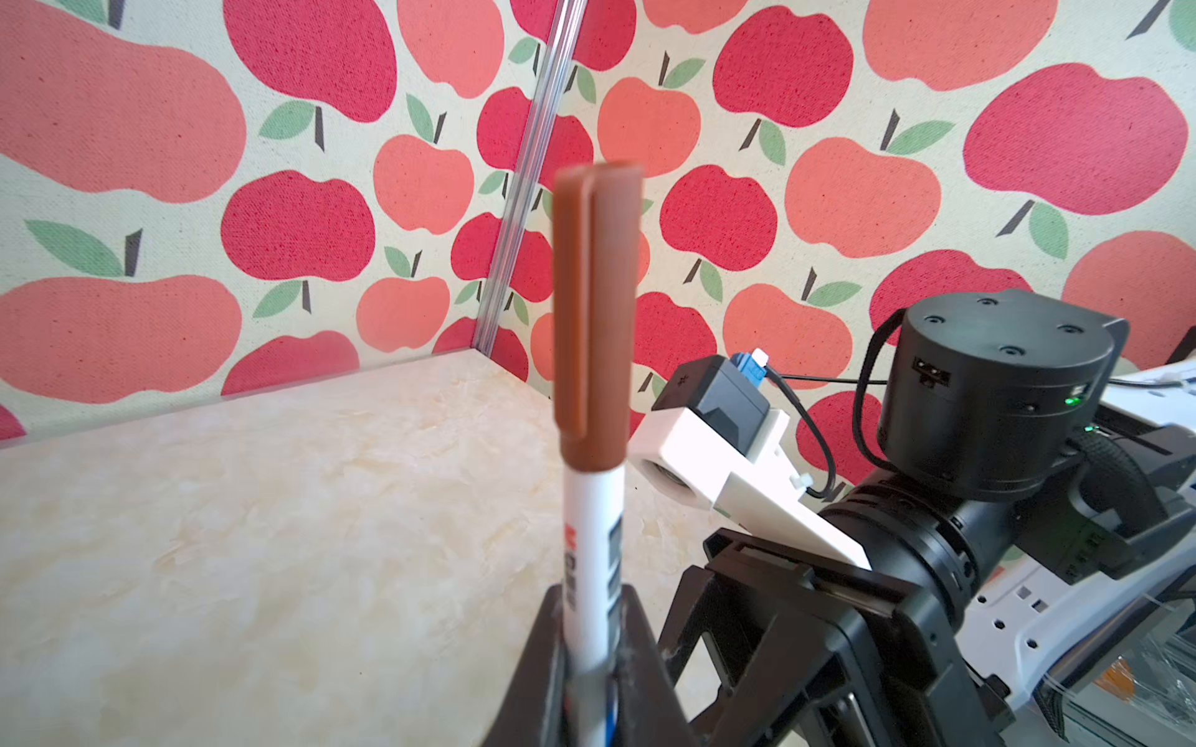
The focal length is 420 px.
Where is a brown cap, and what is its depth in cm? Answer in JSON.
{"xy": [600, 193], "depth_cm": 5.0}
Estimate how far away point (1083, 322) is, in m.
0.151
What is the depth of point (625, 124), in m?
0.720
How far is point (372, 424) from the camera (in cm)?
55.6
